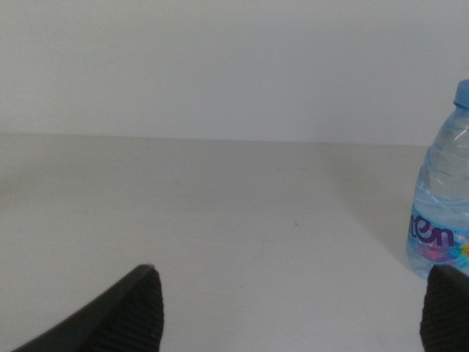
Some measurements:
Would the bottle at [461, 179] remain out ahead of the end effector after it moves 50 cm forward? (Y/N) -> N.
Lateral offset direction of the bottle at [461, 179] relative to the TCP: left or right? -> Right.
